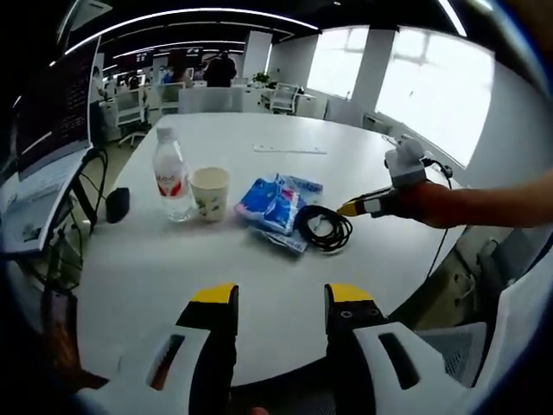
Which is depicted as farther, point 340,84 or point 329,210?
point 340,84

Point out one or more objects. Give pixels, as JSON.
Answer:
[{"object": "clear water bottle", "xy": [171, 175]}, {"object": "coiled black cable", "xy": [324, 229]}]

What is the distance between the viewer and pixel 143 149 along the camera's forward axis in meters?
0.488

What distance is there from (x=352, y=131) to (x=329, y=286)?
4.218 ft

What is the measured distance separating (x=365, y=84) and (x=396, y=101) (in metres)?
0.701

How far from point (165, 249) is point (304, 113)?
142.74 inches

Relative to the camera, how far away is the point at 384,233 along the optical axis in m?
0.379

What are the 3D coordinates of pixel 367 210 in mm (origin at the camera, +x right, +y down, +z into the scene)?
(147, 8, 290)

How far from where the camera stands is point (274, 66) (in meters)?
4.754

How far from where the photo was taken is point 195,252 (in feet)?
0.854

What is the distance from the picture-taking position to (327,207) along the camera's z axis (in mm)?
414

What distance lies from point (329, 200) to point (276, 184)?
0.493 ft

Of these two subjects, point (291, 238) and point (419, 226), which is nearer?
point (291, 238)

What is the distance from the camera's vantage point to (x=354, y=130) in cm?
124.8

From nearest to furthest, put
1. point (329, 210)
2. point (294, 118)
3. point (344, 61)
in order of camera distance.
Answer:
point (329, 210), point (294, 118), point (344, 61)

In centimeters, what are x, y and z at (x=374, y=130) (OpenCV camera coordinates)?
(125.6, -102.8, 209.9)

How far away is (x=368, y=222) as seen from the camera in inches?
15.69

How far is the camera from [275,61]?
4.708 meters
